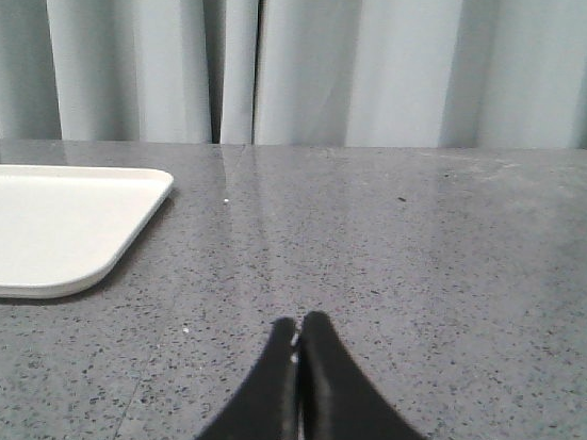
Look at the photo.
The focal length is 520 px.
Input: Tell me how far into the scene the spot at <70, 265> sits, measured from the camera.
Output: Roughly 0.350 meters.
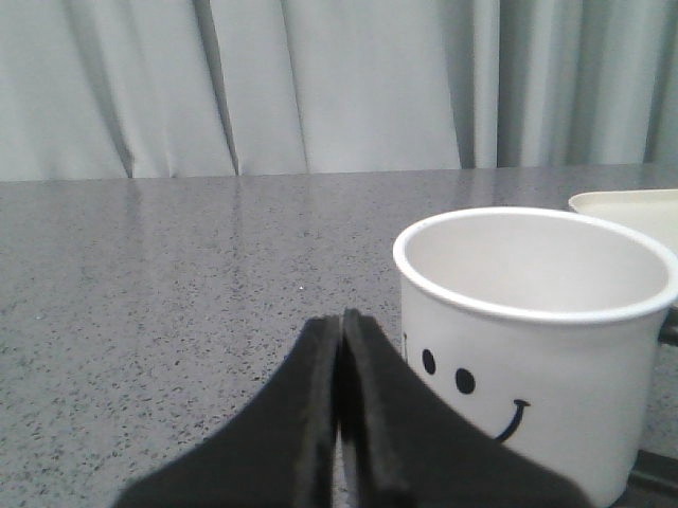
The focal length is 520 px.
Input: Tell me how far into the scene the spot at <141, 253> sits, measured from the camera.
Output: Roughly 0.425 meters.
